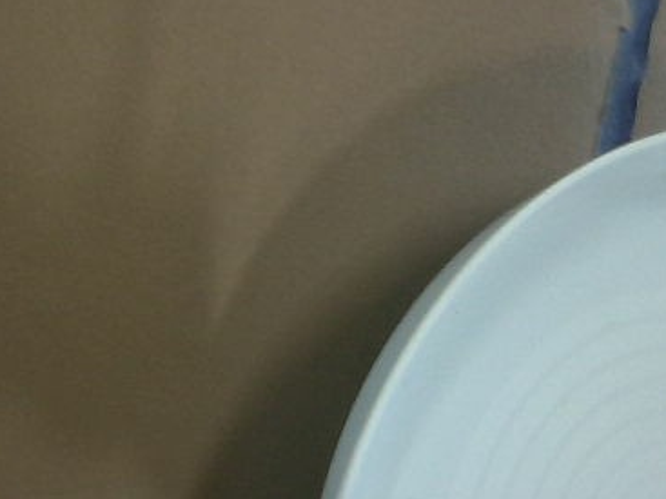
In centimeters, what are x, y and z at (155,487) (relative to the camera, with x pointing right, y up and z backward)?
(-3.4, -4.6, -16.4)

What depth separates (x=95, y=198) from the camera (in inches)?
5.95

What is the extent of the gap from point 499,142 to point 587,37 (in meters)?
0.033

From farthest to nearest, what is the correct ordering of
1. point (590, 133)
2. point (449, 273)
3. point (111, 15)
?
point (590, 133) → point (449, 273) → point (111, 15)

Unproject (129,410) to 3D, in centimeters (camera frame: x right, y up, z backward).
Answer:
(-3.8, -3.1, -15.9)

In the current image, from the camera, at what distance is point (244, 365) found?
6.62 inches

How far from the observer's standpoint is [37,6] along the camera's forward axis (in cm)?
14.2

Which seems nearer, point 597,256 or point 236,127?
point 236,127

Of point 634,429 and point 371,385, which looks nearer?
point 371,385

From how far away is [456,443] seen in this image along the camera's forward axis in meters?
0.178

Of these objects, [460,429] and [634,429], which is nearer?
[460,429]

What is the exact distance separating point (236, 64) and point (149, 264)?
1.64 inches

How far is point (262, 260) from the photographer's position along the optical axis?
0.167 m

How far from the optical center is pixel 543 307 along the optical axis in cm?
18.2

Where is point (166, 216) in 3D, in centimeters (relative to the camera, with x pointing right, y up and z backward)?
(-3.1, 0.6, -15.7)

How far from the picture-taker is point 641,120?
20.5 centimetres

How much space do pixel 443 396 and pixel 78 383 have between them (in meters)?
0.072

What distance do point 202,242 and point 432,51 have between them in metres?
0.063

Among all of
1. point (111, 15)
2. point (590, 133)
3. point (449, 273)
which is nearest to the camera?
point (111, 15)

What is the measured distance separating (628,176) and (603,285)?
0.025 meters

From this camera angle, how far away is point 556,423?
19.0cm

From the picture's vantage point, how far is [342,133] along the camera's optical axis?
0.170m

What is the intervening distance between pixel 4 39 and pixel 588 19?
0.419 ft
